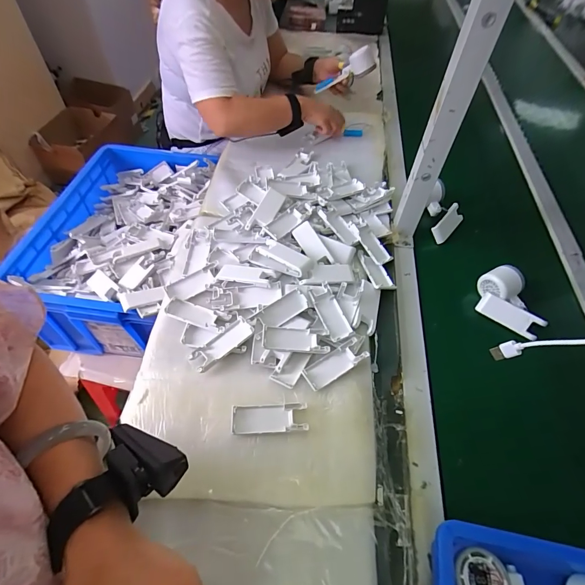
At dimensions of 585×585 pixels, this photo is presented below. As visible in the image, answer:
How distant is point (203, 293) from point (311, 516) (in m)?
0.37

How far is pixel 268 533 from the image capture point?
42.2cm

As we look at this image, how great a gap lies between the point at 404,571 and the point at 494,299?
44.3 cm

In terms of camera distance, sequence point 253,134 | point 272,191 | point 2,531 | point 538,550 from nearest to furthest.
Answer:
point 2,531, point 538,550, point 272,191, point 253,134

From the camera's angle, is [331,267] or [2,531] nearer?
[2,531]

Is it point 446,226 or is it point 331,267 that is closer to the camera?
point 331,267

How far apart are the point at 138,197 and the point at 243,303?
1.709 ft

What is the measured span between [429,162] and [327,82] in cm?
51.1

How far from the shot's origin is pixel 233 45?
83.6 cm

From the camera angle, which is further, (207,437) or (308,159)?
(308,159)

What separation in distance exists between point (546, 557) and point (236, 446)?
372mm

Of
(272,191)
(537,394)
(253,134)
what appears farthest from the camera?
(253,134)

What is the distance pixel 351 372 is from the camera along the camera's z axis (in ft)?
1.75

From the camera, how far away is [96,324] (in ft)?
2.30

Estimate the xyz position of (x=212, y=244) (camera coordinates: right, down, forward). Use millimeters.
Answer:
(-149, -89, 650)

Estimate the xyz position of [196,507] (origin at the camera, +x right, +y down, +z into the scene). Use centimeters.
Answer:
(-11.8, 26.4, 42.8)

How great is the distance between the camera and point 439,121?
54.4 centimetres

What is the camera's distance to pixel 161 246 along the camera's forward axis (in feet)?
2.44

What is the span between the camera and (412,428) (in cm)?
50.3

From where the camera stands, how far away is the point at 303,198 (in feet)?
2.32

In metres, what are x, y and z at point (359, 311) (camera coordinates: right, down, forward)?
(0.113, 0.031, 0.586)

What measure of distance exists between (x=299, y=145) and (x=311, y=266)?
451 millimetres

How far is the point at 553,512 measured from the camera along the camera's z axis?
0.49 meters
